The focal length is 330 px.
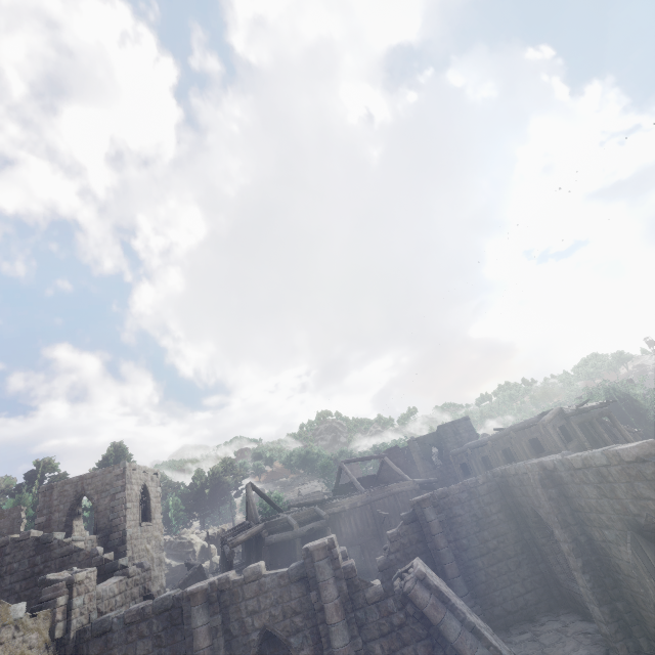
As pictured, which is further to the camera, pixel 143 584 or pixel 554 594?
pixel 143 584

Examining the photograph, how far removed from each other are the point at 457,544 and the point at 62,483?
27.3 m

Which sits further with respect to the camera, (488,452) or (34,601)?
(488,452)

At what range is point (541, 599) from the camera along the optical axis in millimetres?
15406

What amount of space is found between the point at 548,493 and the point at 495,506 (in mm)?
5006

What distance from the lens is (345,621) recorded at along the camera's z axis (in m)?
11.4

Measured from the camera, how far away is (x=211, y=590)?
1214 cm

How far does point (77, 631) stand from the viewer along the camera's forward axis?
12.0 metres

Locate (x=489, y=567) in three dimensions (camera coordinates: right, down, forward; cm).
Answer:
(797, 1179, 1609)

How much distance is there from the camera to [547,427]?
65.4 feet

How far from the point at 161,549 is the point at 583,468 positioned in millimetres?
30482

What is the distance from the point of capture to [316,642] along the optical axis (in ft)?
37.6

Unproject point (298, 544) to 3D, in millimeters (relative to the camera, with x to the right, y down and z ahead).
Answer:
(-2026, 15107, 22750)

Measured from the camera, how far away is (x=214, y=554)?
43.0 meters

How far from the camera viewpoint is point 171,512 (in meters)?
65.6

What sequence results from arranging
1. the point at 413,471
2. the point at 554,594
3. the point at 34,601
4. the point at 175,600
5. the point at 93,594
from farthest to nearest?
the point at 413,471 → the point at 34,601 → the point at 554,594 → the point at 93,594 → the point at 175,600

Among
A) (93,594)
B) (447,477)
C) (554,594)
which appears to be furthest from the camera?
(447,477)

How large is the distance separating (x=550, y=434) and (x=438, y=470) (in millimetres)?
18041

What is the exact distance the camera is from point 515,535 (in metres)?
16.6

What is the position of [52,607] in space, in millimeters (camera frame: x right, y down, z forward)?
(-9885, 10069, 11781)

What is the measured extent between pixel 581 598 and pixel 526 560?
260cm

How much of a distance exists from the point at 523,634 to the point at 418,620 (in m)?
6.42
